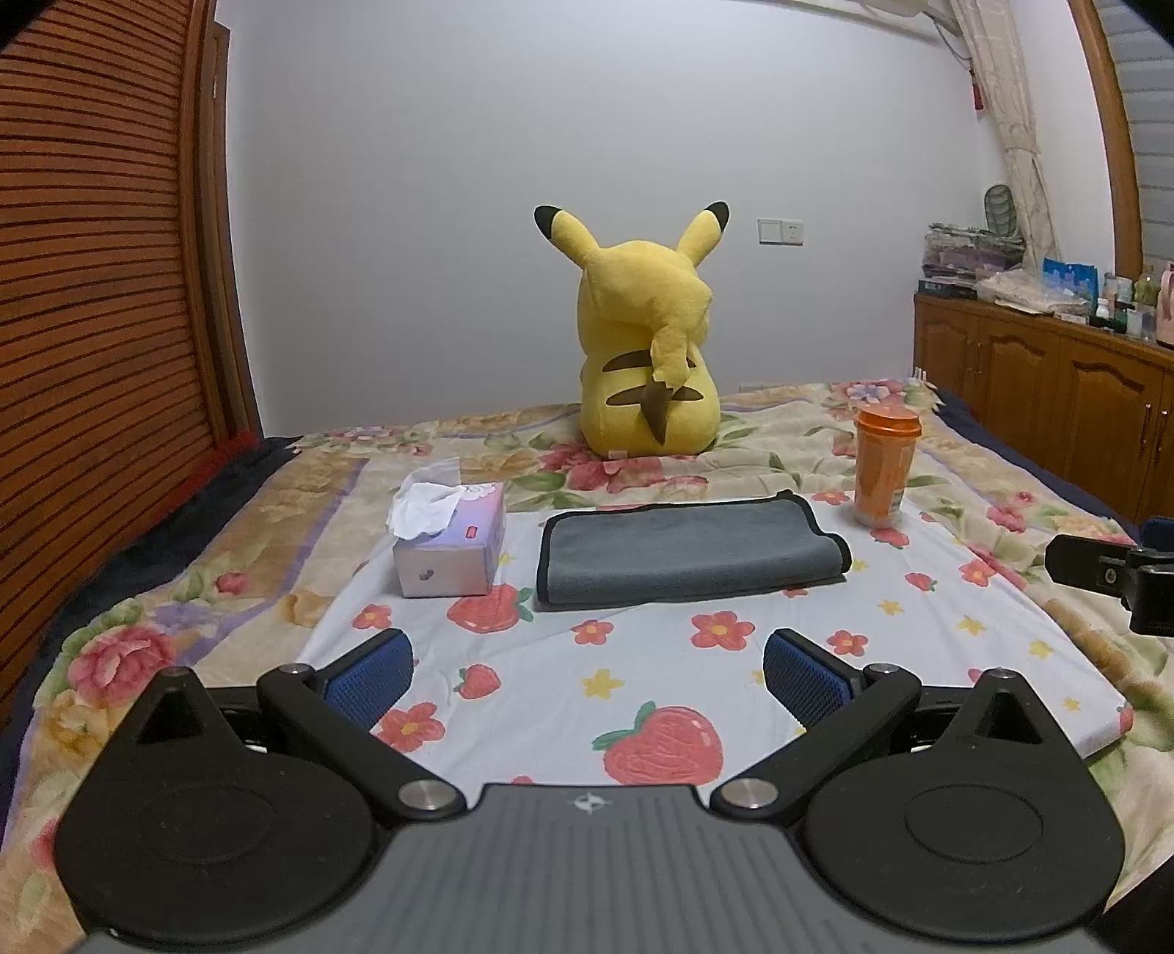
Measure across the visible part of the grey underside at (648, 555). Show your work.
Real size ≈ 28.4 cm
Endpoints: (548, 564), (833, 539)
Apparent size = √((833 - 548)² + (564 - 539)²) = 286 px
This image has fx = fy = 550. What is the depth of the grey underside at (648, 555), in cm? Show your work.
Depth = focal length · real size / apparent size = 550 · 28.4 / 286 = 54.6 cm
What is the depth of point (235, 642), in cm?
44.0
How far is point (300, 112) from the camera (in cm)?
134.9
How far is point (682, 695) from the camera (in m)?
0.375
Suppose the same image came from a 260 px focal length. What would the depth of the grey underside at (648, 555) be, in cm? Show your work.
Depth = focal length · real size / apparent size = 260 · 28.4 / 286 = 25.8 cm
